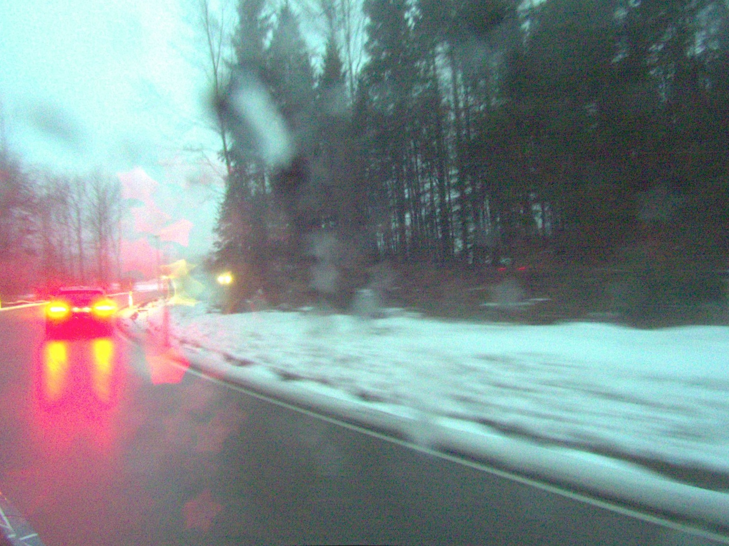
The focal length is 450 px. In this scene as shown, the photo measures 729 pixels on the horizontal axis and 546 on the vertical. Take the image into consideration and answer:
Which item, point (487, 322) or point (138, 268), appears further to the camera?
point (138, 268)

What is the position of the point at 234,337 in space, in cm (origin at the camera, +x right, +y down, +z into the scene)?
(-328, 159, 1141)

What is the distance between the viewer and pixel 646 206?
10.6 m

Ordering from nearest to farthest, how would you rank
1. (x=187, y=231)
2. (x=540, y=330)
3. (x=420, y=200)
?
(x=540, y=330)
(x=187, y=231)
(x=420, y=200)

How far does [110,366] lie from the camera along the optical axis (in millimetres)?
12725

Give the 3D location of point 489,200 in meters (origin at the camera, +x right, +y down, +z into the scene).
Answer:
(6.23, -3.53, 22.82)

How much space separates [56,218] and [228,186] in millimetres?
20306

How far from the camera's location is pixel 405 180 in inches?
1429

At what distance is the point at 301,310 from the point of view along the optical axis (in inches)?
574

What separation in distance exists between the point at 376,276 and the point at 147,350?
10.3 metres

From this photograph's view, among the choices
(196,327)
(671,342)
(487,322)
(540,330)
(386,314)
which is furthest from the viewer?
(196,327)

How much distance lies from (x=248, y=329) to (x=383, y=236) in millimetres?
12158

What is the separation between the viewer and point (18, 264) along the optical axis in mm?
46350

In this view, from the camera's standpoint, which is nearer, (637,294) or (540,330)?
(540,330)

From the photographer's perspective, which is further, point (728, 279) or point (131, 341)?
point (131, 341)

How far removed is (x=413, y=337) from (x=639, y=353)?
11.1 feet

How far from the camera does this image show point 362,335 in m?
8.71

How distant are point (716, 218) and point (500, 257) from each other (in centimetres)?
2130

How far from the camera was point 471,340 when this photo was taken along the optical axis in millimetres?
6700

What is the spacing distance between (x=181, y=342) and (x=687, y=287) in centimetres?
1254

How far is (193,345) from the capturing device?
12.4m

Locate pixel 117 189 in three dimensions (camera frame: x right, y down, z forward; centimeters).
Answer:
(-2986, -975, 5411)

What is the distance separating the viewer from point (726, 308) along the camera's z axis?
717 centimetres
